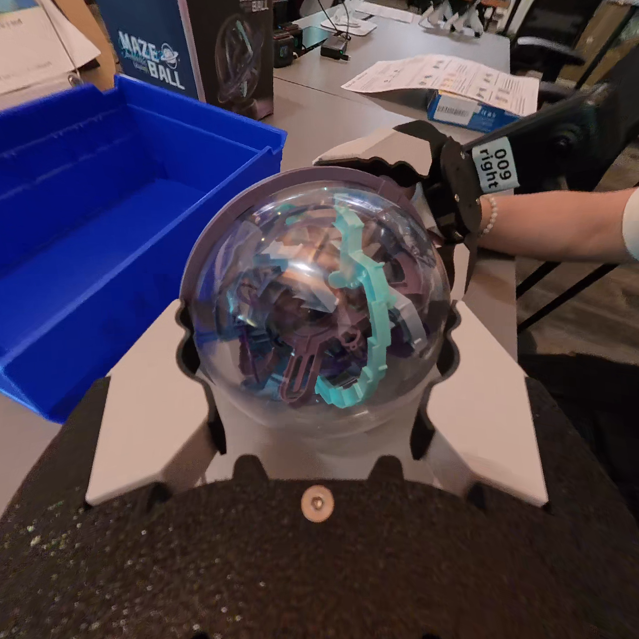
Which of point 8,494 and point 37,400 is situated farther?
point 8,494

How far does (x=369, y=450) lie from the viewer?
8.33 inches

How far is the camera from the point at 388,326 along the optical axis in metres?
0.11

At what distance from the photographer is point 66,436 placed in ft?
0.21

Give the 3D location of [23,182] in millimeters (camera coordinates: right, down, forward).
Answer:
(-279, -129, 253)

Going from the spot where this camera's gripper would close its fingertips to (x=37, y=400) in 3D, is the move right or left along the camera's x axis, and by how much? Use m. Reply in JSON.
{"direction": "left", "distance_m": 0.154}

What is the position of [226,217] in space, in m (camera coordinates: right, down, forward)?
(-0.043, -0.048, 0.125)

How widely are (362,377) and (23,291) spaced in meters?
0.33

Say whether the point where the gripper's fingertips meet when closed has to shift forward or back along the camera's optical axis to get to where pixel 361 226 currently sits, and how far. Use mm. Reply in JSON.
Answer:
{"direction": "back", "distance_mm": 32}

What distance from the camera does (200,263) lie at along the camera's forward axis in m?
0.13

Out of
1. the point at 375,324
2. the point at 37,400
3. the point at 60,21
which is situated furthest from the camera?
the point at 60,21

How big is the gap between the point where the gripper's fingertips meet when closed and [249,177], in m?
0.15

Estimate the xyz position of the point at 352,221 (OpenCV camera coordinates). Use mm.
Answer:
(15, -44, 121)

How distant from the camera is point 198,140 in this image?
0.31 meters

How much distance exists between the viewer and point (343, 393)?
0.12 meters

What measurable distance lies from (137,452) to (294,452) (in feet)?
0.53

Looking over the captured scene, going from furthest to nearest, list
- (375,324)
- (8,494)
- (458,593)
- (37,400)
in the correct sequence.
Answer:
(8,494)
(37,400)
(375,324)
(458,593)

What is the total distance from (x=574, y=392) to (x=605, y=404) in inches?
1.28

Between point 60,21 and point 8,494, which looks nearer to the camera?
point 8,494

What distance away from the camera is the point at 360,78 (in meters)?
0.69

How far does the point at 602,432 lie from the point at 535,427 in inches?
17.34

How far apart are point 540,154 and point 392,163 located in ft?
0.36

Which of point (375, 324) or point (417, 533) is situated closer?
point (417, 533)

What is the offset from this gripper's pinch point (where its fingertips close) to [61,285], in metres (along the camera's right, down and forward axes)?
(-0.248, -0.018, 0.106)

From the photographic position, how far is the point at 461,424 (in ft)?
0.23

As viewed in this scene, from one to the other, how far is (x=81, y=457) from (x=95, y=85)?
39.1 cm

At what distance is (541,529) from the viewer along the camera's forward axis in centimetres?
5.0
